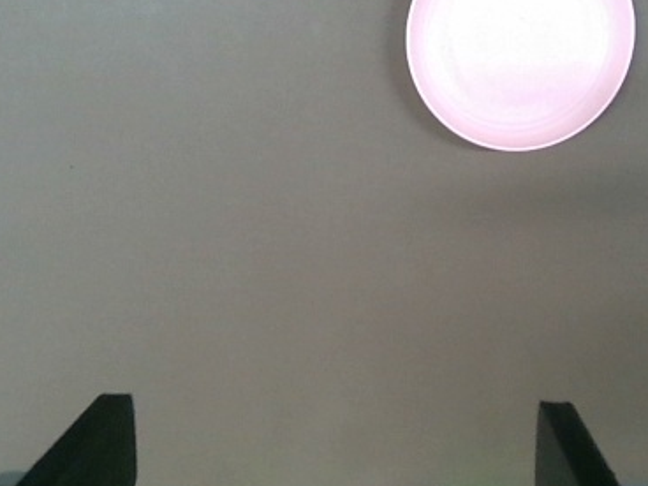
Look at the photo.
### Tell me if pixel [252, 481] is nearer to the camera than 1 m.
Yes.

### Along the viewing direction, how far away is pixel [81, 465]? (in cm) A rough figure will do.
About 13 cm.

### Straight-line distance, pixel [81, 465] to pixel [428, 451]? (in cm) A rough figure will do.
About 65 cm.

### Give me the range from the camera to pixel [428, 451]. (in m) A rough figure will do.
About 0.74 m.

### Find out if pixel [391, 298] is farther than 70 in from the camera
No.

